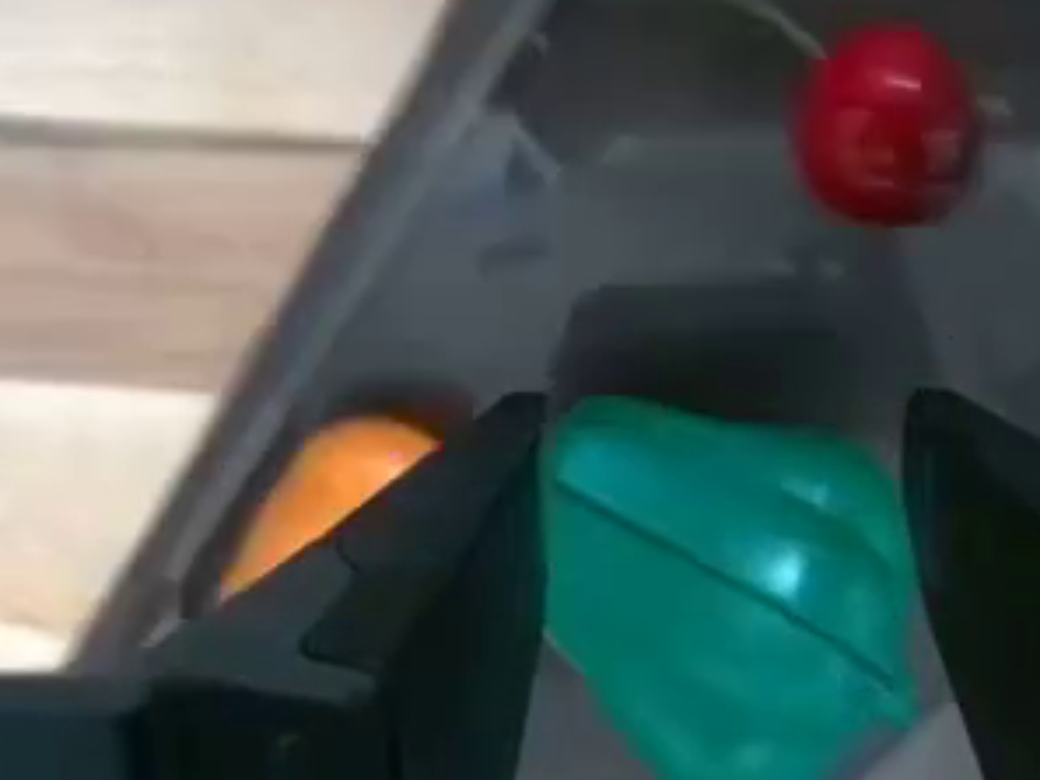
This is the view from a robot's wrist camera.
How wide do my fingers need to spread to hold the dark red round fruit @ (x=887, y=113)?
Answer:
23mm.
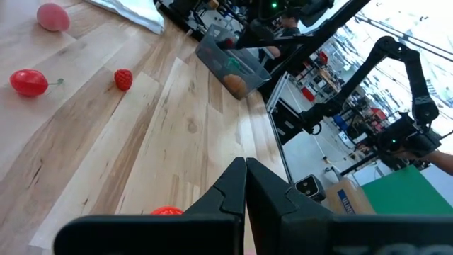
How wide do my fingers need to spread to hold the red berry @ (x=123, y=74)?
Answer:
22mm.
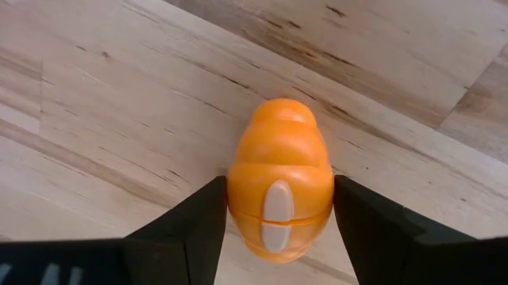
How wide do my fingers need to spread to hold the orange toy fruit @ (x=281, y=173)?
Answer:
39mm.
